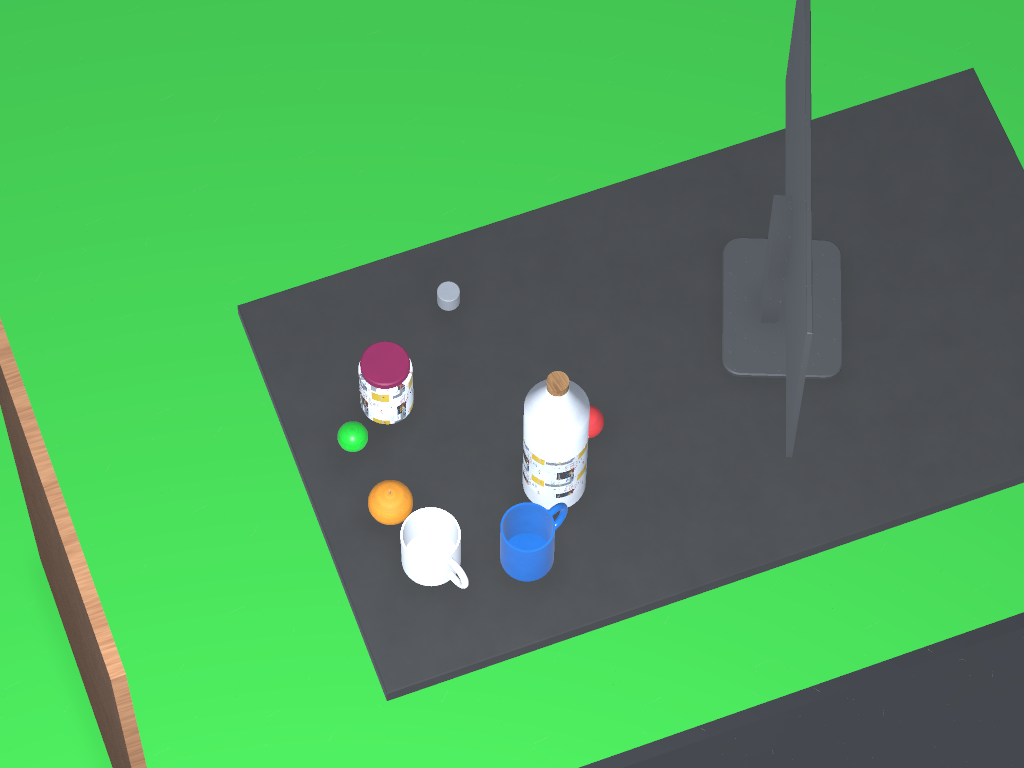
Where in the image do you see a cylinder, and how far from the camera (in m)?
(448,295), 5.377 m

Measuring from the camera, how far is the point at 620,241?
5452 millimetres

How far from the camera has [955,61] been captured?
632.5cm

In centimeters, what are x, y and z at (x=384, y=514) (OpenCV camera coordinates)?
(-17.4, 17.8, 521.0)

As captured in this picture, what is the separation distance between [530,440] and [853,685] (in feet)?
1.788

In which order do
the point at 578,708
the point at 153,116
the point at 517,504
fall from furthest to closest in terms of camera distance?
the point at 153,116
the point at 578,708
the point at 517,504

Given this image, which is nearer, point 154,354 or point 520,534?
point 520,534

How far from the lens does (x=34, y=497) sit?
5.284 metres

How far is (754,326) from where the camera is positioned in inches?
211.85

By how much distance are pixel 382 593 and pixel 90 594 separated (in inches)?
21.51

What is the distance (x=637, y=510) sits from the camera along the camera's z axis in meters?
5.263

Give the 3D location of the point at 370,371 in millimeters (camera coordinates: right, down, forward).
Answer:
(-194, -17, 5219)

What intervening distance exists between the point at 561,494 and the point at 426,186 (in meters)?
1.121

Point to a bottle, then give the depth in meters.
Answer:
[555,441], 5.067 meters

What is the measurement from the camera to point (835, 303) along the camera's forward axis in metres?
5.398

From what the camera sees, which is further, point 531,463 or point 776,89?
point 776,89

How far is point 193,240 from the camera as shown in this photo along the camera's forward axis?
6.166 metres

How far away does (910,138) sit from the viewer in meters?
5.531

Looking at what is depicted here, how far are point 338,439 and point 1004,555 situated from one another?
3.971 feet
